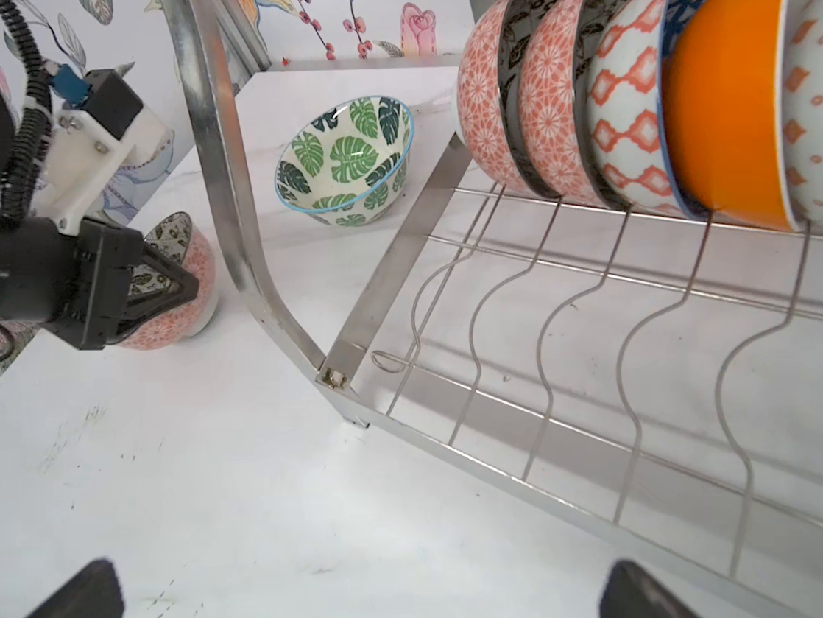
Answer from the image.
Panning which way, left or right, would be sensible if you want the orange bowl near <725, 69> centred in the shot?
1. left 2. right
2. right
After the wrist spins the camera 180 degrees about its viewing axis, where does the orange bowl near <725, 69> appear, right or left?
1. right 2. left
2. left
